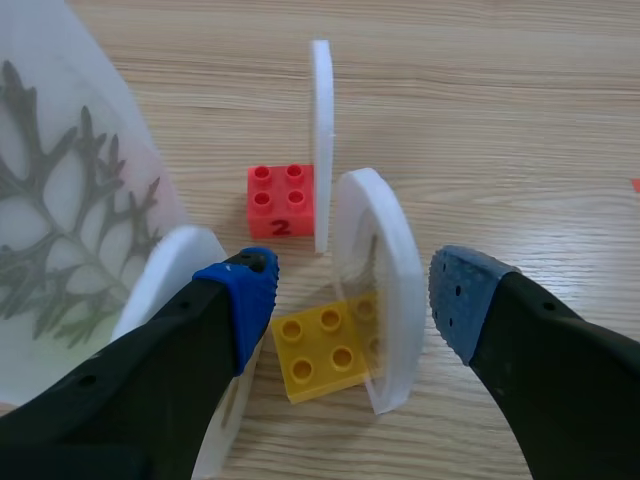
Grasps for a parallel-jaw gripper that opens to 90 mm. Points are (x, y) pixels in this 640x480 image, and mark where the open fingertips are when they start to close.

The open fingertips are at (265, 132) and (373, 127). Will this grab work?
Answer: Yes

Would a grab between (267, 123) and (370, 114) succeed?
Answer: Yes

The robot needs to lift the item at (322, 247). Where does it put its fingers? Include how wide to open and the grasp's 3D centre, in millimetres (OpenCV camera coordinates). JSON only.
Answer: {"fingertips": [[286, 135], [353, 135]], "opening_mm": 29, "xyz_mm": [-1, -49, 171]}

